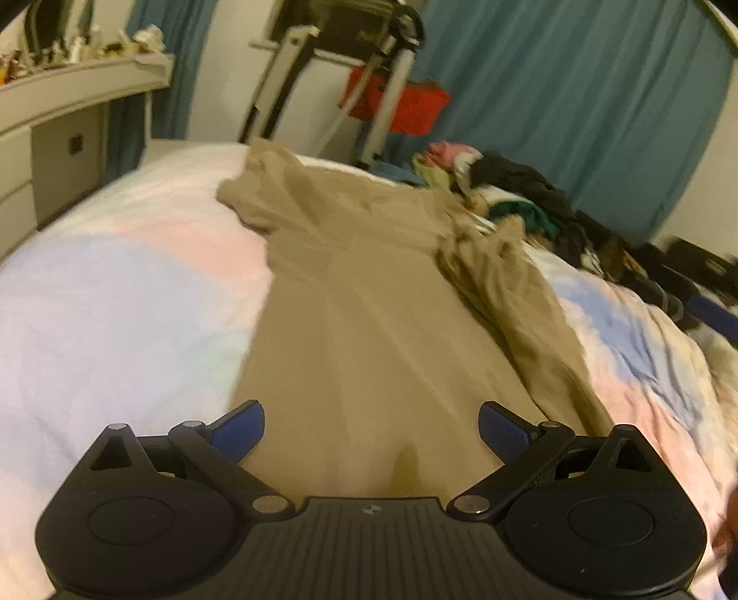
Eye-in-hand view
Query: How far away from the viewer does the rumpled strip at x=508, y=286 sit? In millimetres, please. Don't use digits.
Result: Three hundred seventy-one millimetres.
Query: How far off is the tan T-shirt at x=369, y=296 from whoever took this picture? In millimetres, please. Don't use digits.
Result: Three hundred ten millimetres.
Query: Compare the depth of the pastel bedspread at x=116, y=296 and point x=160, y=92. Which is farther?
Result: Point x=160, y=92.
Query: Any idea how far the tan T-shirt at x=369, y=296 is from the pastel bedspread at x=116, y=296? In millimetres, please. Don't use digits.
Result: Two hundred eighteen millimetres.
